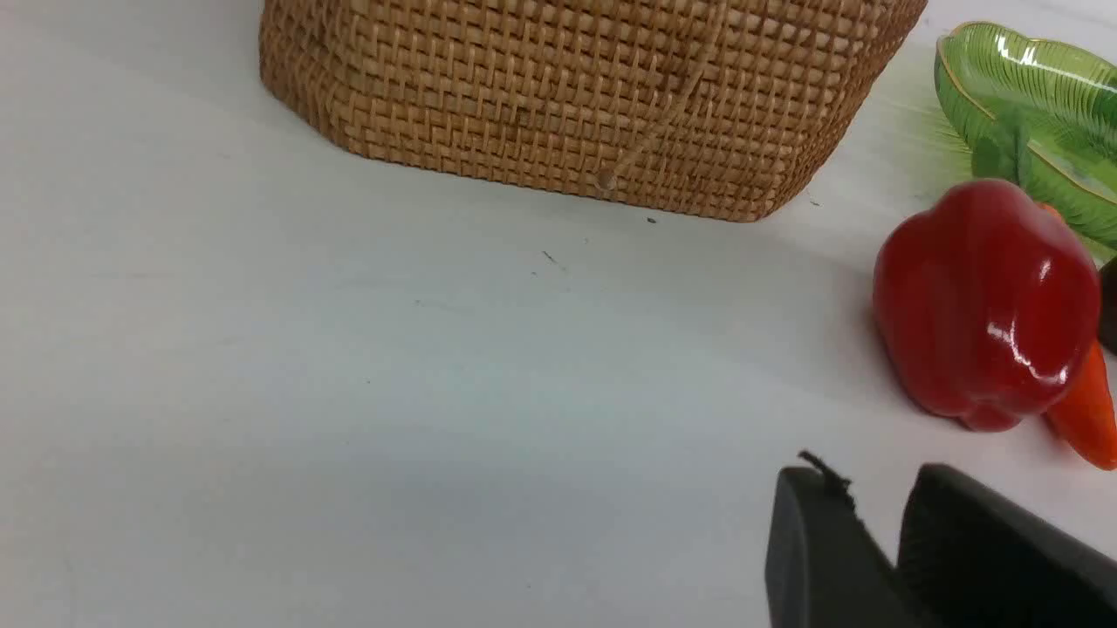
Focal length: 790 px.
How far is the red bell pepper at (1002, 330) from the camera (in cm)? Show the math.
Real size ≈ 9.0 cm
Opposite edges: (919, 213), (1054, 404)
Size in pixels = sqrt((1054 - 919)^2 + (404 - 213)^2) = 234 px
Distance from the camera = focal length * real size / size in pixels = 790 * 9.0 / 234 = 30.4 cm
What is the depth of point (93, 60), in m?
0.305
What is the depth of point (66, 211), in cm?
24.9
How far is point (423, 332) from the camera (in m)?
0.266
